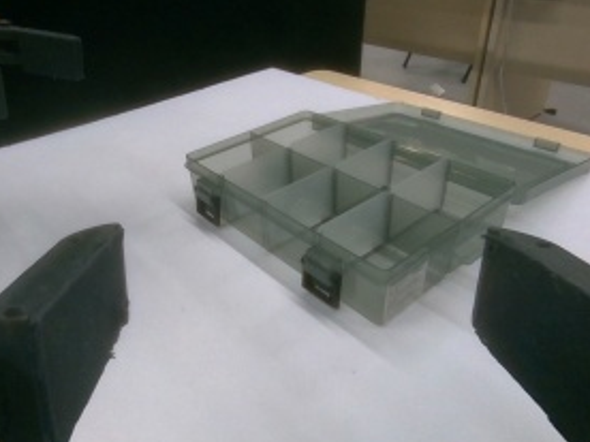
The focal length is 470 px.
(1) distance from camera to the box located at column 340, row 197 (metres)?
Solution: 0.335 m
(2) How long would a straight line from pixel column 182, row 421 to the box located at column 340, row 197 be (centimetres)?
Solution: 18.6 cm
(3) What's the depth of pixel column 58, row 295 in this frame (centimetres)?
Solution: 5.8 cm
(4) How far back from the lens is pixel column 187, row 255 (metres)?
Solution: 0.316 m
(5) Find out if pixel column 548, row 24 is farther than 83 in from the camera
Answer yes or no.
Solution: No
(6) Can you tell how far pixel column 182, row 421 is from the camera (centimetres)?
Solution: 21.1 cm
